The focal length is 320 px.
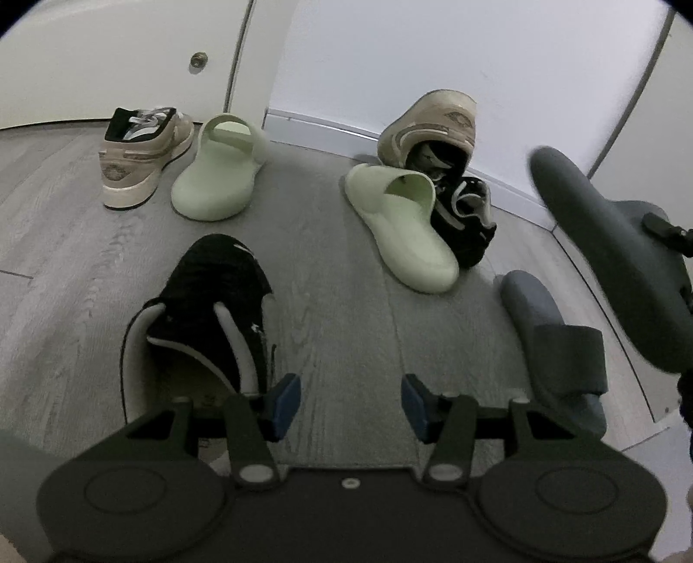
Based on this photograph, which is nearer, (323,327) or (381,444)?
(381,444)

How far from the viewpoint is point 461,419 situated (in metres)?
0.08

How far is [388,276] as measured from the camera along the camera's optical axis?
36.7 cm

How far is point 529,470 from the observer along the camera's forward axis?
0.05 m

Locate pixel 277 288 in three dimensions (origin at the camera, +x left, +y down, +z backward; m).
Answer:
(0.072, -0.010, -0.302)

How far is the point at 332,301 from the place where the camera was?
0.32 m

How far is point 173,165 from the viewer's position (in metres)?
0.39

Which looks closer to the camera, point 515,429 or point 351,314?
point 515,429

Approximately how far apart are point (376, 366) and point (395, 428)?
0.06m

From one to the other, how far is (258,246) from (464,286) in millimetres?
257

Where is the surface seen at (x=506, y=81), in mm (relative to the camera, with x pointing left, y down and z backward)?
(-281, -401, -450)

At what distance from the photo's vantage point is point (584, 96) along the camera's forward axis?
446 mm

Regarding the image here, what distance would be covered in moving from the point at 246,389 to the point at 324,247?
236 mm

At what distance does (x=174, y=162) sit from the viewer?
0.39 m

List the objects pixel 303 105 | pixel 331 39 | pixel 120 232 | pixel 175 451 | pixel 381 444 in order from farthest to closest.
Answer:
pixel 303 105 > pixel 331 39 > pixel 120 232 > pixel 381 444 > pixel 175 451

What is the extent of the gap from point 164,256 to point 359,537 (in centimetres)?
31.5

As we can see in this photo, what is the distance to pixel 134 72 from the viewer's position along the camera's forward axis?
360mm

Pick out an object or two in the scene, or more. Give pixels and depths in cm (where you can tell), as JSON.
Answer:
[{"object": "grey wood floor", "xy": [329, 277], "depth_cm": 33.5}, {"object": "pale green slide", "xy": [221, 173], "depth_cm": 35.3}, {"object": "door", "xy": [108, 56]}, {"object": "beige sneaker", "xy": [143, 160], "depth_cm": 28.4}, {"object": "black sneaker", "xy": [204, 321], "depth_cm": 15.5}]
